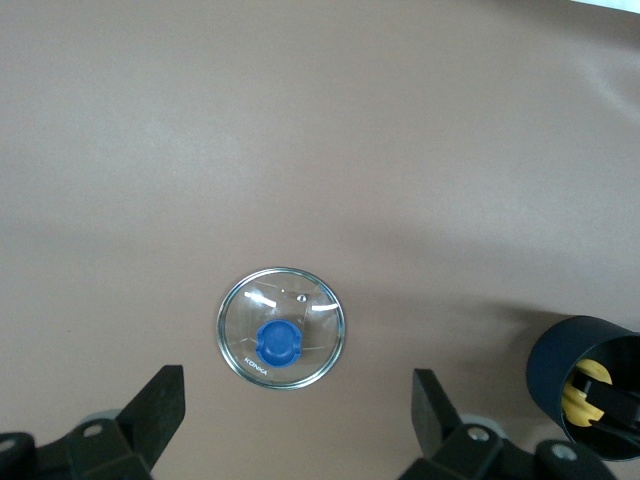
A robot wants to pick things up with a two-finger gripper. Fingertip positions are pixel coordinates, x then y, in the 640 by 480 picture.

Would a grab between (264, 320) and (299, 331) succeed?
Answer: No

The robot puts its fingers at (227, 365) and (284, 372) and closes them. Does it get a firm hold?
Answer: No

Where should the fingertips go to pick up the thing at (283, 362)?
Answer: [[251, 332], [309, 340]]

